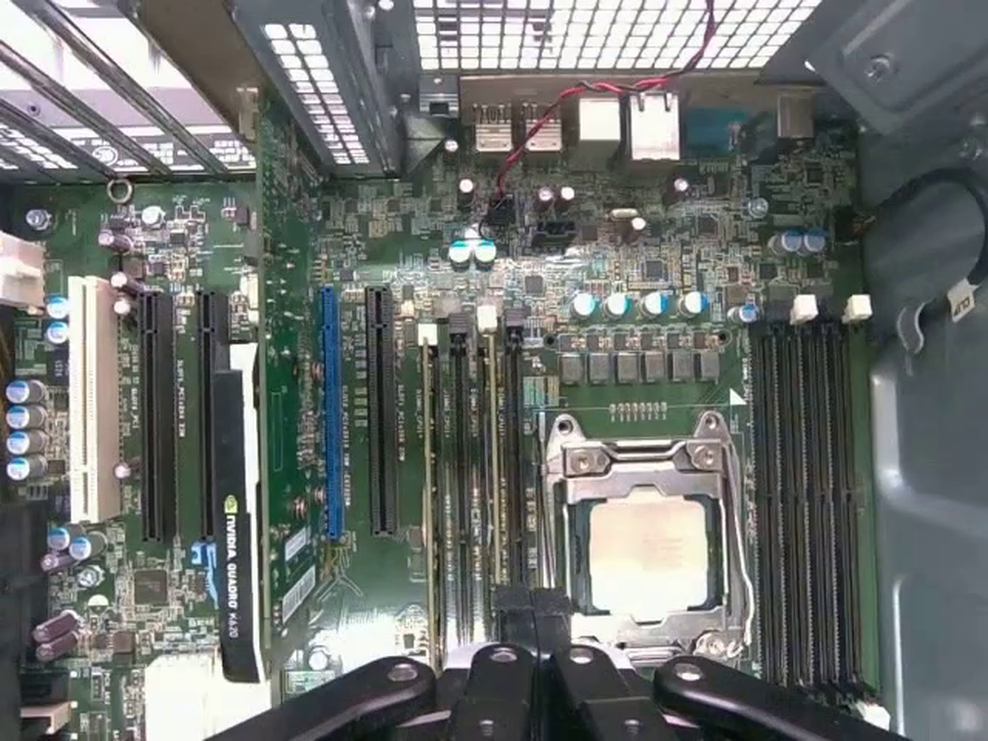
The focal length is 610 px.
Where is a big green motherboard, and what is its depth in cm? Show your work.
Position in the image: (399, 397)
Edges: (45, 433), (863, 381)
Span in the image = sqrt((863 - 45)^2 + (433 - 381)^2) = 820 px
Real span ≈ 30.7 cm
Depth = focal length * real span / span in the image = 610 * 30.7 / 820 = 22.8 cm
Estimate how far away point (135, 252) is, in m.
0.225
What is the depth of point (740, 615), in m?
0.227
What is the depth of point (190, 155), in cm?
20.8
